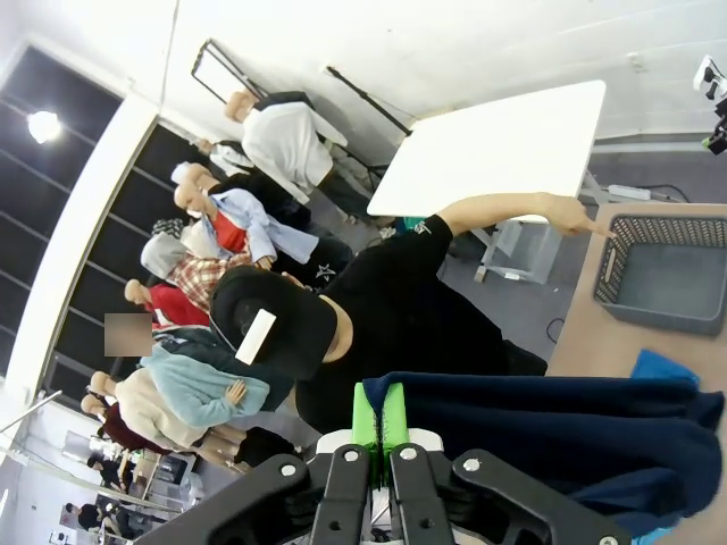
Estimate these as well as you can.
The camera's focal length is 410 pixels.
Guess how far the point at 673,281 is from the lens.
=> 0.741 m
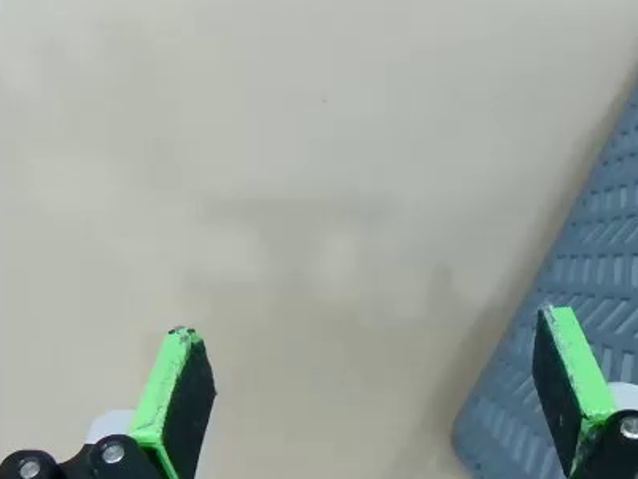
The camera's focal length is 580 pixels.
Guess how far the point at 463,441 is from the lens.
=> 0.231 m
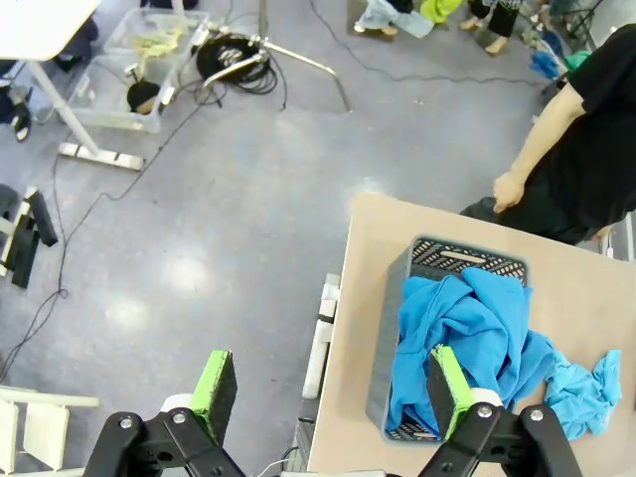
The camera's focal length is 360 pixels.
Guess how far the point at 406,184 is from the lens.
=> 1.649 m
